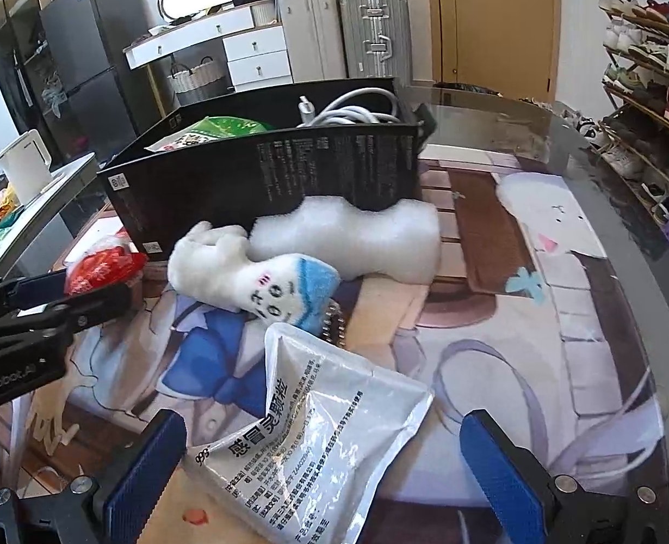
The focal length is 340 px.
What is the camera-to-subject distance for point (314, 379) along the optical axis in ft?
0.393

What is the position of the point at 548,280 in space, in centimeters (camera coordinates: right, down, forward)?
(12.1, 0.0, 16.1)

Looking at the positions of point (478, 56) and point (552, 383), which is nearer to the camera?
point (552, 383)

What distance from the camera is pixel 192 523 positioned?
0.293 feet

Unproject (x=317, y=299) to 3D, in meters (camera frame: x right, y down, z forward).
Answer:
(-0.006, 0.011, 0.131)

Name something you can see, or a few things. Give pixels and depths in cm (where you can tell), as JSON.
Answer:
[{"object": "white plush toy", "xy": [248, 270], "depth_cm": 14.2}, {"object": "clear medicine sachet", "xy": [312, 445]}]

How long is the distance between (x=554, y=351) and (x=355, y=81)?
216 millimetres

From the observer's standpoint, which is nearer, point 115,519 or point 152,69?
point 115,519

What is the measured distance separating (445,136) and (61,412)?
15.19 inches

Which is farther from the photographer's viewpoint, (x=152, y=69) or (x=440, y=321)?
(x=152, y=69)

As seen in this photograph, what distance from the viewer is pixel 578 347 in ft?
0.422

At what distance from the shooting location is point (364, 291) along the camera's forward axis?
0.165m

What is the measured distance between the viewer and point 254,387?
132 mm

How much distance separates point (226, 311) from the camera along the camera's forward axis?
6.49 inches

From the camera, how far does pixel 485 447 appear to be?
3.29 inches

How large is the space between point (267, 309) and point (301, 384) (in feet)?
0.115

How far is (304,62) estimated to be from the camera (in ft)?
5.180

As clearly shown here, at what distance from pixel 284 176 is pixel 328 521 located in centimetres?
14.6
